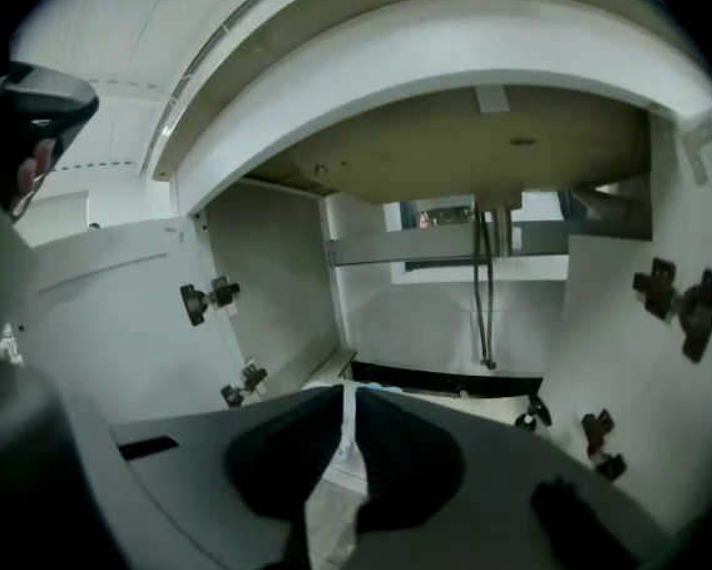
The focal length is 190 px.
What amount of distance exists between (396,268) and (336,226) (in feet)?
0.809

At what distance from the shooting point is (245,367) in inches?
12.51

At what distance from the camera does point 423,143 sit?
6.00 inches

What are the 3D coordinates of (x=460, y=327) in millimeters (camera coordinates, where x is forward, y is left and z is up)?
(547, -334, -133)

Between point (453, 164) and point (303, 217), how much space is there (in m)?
0.411

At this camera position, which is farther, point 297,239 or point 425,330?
point 425,330

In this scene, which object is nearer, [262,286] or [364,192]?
[364,192]

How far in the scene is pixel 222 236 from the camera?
0.959ft

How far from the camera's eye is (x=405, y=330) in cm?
62.5

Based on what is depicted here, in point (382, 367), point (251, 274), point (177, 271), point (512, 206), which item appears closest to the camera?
point (177, 271)

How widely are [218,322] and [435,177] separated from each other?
409mm

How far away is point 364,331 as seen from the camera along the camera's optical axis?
690 mm

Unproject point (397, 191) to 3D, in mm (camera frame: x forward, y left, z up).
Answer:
(295, -71, 158)

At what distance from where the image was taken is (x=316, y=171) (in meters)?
0.196

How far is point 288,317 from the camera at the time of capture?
445 mm

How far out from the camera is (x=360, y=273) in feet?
2.071

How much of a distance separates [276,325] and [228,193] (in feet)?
0.972

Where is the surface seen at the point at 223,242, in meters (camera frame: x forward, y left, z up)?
(0.295, 0.239, 0.080)

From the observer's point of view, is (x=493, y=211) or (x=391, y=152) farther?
(x=493, y=211)

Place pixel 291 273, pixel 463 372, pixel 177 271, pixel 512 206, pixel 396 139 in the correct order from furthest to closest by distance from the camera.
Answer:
pixel 463 372, pixel 291 273, pixel 512 206, pixel 177 271, pixel 396 139

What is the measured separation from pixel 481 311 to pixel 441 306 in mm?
129

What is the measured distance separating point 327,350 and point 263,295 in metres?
0.311

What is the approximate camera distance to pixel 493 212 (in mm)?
261
